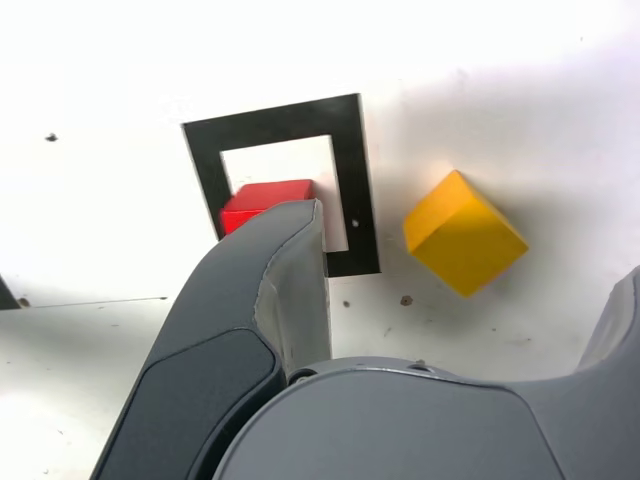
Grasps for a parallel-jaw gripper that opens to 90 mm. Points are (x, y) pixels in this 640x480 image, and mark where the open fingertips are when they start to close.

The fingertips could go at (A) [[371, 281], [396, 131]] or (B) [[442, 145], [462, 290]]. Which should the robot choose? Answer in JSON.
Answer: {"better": "B", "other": "slips"}

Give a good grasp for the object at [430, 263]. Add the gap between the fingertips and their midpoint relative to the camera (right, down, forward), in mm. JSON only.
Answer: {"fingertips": [[401, 266], [520, 174]], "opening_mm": 78, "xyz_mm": [75, -9, 210]}

